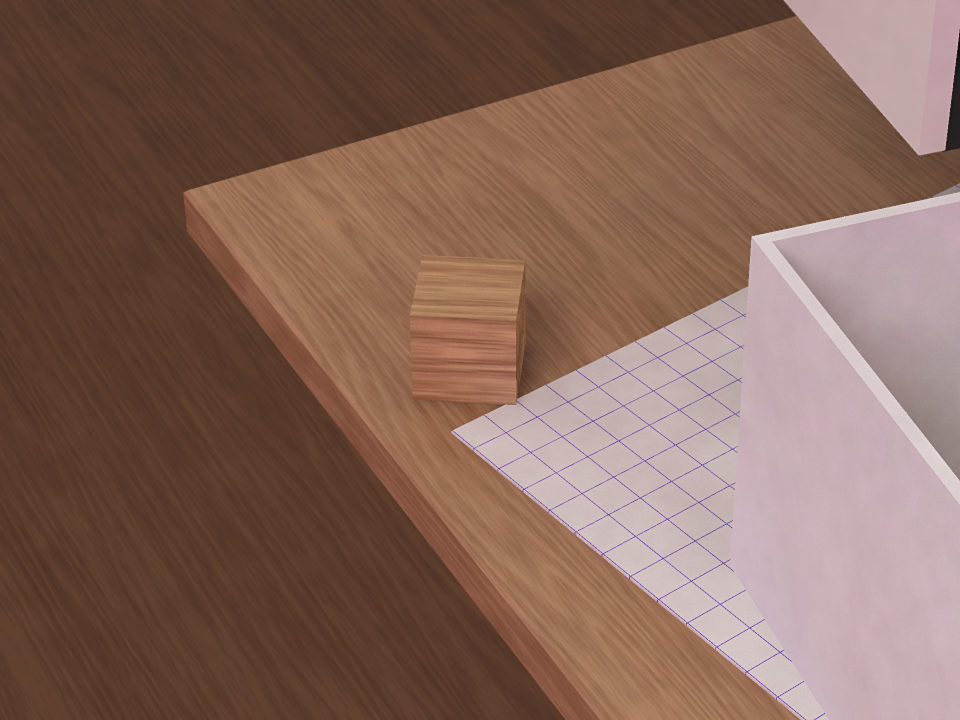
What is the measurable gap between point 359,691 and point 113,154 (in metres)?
0.845

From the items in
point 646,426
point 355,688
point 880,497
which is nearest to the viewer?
point 880,497

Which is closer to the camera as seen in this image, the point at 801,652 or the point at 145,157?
the point at 801,652

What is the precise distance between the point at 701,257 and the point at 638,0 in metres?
1.623

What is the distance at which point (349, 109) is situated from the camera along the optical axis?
2.629 meters

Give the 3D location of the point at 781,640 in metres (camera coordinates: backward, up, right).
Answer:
(-1.005, -0.115, 0.124)

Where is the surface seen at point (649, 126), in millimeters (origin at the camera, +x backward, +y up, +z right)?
(-1331, 127, 92)

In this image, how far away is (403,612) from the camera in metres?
2.000

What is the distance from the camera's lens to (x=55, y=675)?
1.947 metres

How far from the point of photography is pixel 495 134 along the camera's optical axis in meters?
1.326

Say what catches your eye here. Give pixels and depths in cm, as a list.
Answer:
- cube (468,330): 111.2 cm

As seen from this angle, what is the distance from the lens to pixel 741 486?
1011mm

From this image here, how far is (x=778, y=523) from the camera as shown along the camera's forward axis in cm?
98.0

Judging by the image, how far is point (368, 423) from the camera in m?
1.130

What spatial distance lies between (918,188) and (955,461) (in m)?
0.269

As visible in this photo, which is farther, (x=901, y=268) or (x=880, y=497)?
(x=901, y=268)

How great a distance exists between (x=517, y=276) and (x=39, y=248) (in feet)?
4.500

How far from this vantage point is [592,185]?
1.285 m
